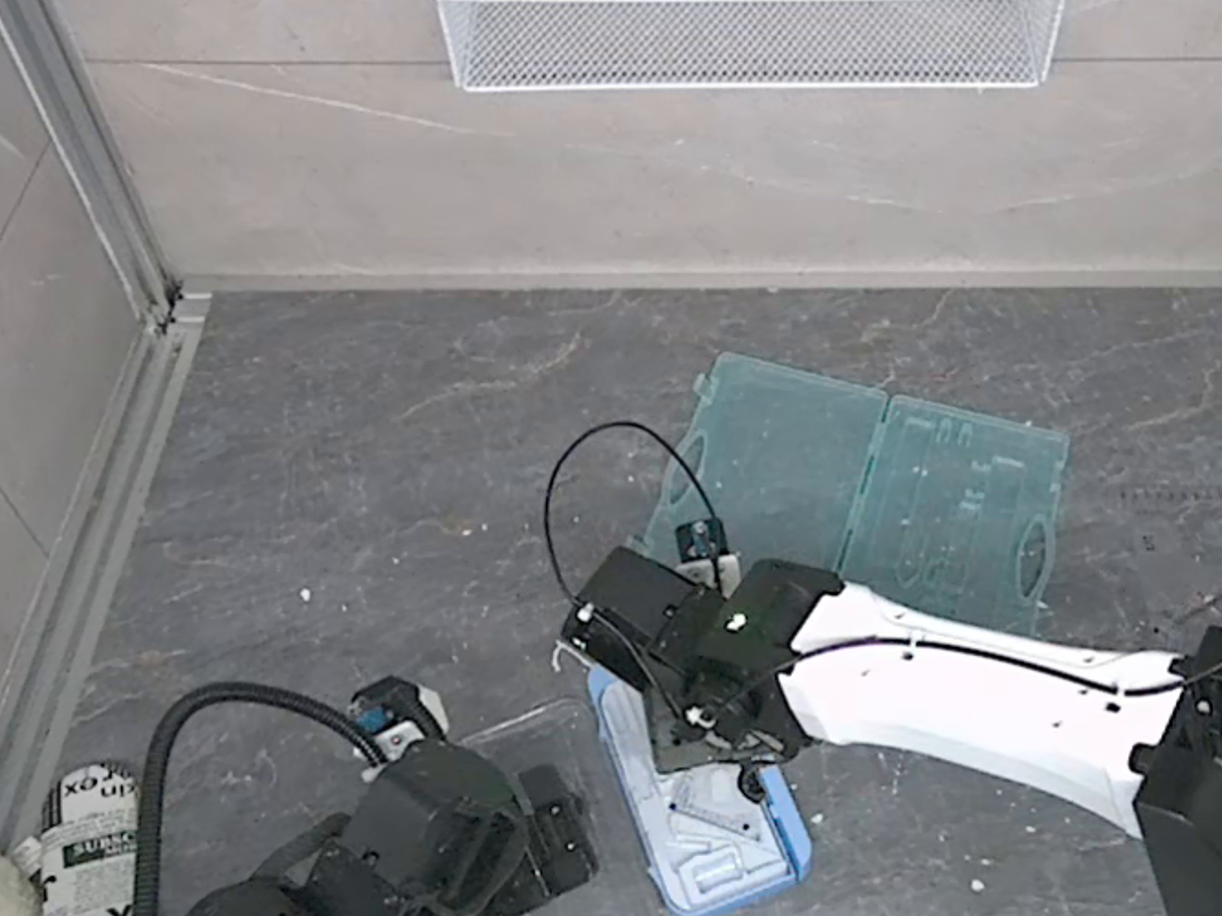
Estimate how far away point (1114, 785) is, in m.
0.522
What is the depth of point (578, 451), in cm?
74.6
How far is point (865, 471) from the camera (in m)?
1.090
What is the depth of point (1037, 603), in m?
1.013
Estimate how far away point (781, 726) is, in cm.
64.4
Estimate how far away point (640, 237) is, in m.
1.224
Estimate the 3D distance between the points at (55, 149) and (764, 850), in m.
0.804
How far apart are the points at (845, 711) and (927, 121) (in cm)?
65.0
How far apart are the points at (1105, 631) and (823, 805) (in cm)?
25.8
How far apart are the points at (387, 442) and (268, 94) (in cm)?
30.5
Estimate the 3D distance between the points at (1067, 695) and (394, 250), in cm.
87.8
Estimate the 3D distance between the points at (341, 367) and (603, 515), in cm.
28.7
